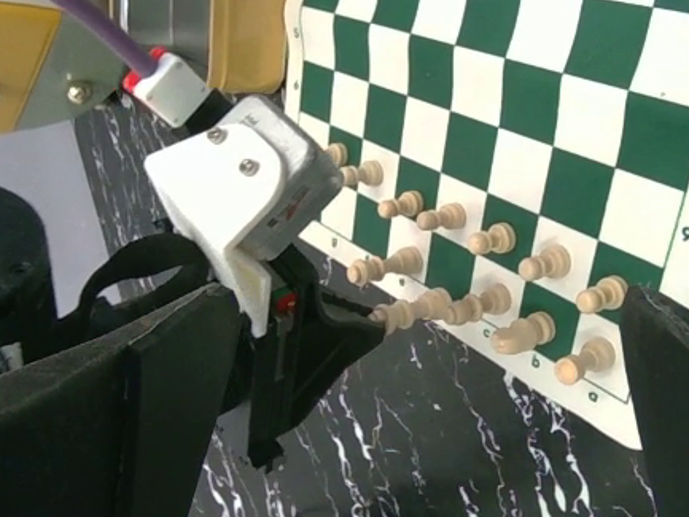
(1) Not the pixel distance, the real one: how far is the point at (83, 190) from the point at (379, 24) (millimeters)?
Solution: 625 millimeters
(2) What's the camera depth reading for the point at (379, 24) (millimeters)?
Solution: 414 millimeters
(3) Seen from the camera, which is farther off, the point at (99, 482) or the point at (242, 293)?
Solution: The point at (242, 293)
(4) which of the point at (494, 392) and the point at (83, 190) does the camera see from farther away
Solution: The point at (83, 190)
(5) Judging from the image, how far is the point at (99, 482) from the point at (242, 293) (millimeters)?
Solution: 138 millimeters
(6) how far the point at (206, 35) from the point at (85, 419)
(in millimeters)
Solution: 546 millimeters
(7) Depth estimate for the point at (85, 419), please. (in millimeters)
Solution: 97 millimeters
